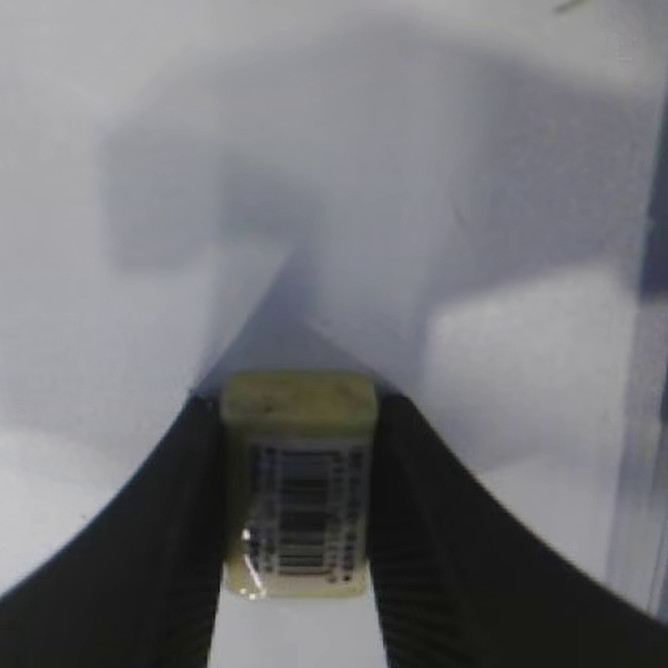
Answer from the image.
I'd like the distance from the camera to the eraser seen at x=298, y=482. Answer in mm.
From the lens, the eraser seen at x=298, y=482 is about 109mm away.
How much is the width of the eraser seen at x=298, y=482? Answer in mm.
The eraser seen at x=298, y=482 is approximately 20mm in width.
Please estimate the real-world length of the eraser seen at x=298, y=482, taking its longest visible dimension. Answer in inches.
Along its longest axis, the eraser seen at x=298, y=482 measures 1.3in.
